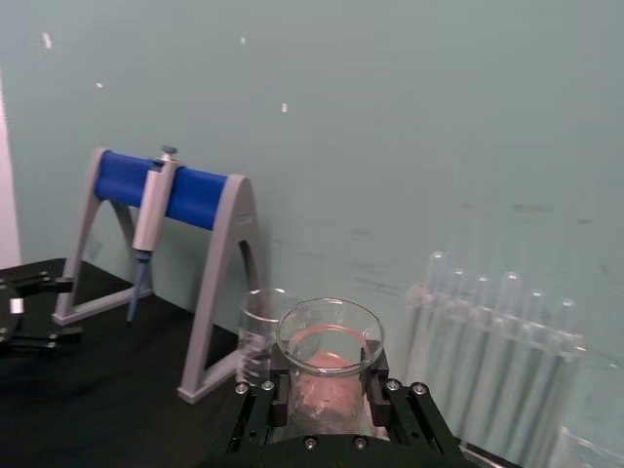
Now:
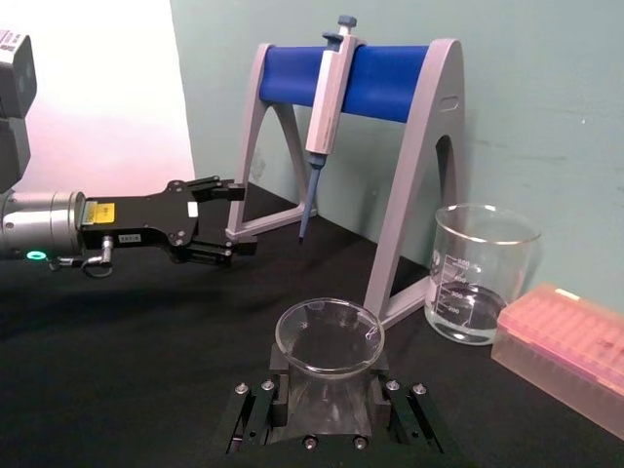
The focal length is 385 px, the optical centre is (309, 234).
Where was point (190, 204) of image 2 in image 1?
[13, 300]
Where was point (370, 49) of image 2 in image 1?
[187, 171]
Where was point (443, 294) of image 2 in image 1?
[247, 363]
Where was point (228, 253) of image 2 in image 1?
[52, 344]
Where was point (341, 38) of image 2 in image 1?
[163, 163]
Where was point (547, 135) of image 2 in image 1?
[315, 239]
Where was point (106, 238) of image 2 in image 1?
out of view
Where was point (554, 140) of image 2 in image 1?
[319, 244]
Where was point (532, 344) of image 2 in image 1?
hidden
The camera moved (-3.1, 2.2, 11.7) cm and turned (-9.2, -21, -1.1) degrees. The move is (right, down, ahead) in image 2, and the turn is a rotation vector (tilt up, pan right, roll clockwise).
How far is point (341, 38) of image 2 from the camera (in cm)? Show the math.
In image 1: (163, 163)
Lens distortion: small
Without the rotation = (163, 163) rotated by (9.2, 21, 1.1) degrees = (310, 102)
Parallax in y = 102 - 38 = 64 px
Pixels from centre = 102 - 234 = -132 px
Depth = (focal length × move down - pixels from centre × move ahead) / parallax = (385 × 2.2 - (-132) × 11.7) / 64 = (847 - (-1544.4)) / 64 = 2391.4 / 64 = 37.4 cm
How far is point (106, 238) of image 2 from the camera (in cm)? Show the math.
In image 1: out of view, so can't triangulate
Depth ≈ 32.5 cm
